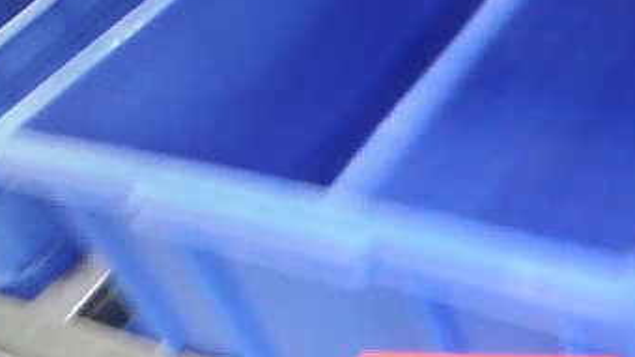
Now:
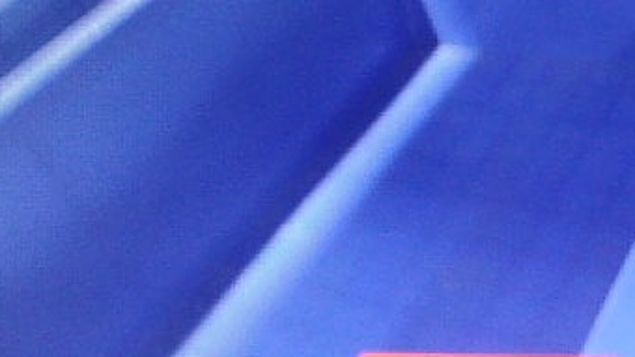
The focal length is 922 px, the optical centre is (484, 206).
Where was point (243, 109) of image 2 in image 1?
[348, 20]
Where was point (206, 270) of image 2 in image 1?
[318, 157]
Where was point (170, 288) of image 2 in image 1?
[292, 169]
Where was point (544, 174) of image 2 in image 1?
[606, 76]
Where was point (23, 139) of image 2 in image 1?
[192, 23]
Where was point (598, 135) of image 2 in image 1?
out of view
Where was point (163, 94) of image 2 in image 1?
out of view
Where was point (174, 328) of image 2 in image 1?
hidden
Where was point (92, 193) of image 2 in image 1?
[238, 77]
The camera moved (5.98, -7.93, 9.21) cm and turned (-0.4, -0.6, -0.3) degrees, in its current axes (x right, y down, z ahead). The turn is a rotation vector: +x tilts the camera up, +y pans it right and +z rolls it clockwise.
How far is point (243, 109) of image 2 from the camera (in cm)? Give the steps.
In image 1: (348, 20)
Lens distortion: small
Corrected for the turn = (348, 20) rotated by (0.4, 0.6, 0.3) degrees = (359, 13)
Disparity in x = 359 - 243 = 116 px
Pixels from centre = 359 - 484 = -125 px
Depth = (focal length * move right - pixels from centre * move ahead) / disparity = (922 * 5.98 - (-125) * 9.21) / 116 = (5513.56 - (-1151.25)) / 116 = 6664.81 / 116 = 57.5 cm
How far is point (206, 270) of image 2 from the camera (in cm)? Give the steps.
In image 1: (318, 157)
Lens distortion: small
Corrected for the turn = (318, 157) rotated by (0.4, 0.6, 0.3) degrees = (328, 150)
Disparity in x = 328 - 206 = 122 px
Pixels from centre = 328 - 484 = -156 px
Depth = (focal length * move right - pixels from centre * move ahead) / disparity = (922 * 5.98 - (-156) * 9.21) / 122 = (5513.56 - (-1436.76)) / 122 = 6950.32 / 122 = 57.0 cm
